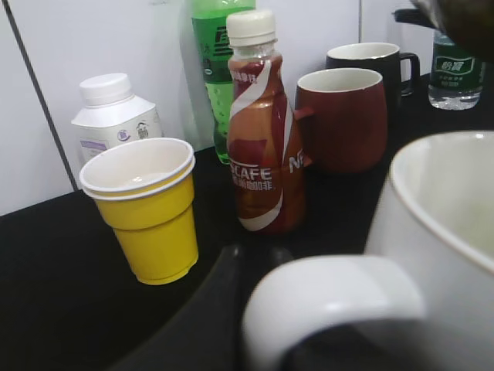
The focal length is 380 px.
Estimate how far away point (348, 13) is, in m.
0.509
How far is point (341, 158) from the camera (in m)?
0.344
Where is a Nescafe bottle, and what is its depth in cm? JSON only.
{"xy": [262, 147], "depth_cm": 25.6}
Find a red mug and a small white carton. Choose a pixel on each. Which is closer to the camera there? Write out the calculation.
Red mug: at (339, 116), depth ~ 33.1 cm
Small white carton: at (116, 116), depth ~ 29.2 cm
Comparison: 29.2 < 33.1
Closer: small white carton
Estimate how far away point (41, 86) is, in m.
0.344
